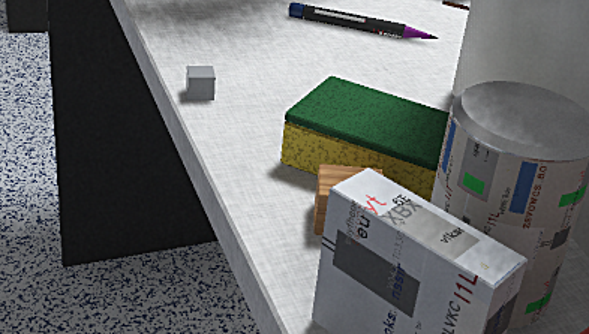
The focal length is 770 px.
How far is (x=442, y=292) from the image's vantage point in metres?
0.32

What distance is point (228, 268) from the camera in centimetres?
172.2

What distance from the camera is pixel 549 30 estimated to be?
47.0 cm

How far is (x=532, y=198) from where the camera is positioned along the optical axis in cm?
33.9

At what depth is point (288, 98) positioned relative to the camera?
0.58m

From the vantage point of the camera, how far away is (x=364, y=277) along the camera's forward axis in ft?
1.14

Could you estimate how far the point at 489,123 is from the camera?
0.34 metres

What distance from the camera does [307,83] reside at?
0.60 m

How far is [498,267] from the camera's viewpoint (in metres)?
0.30
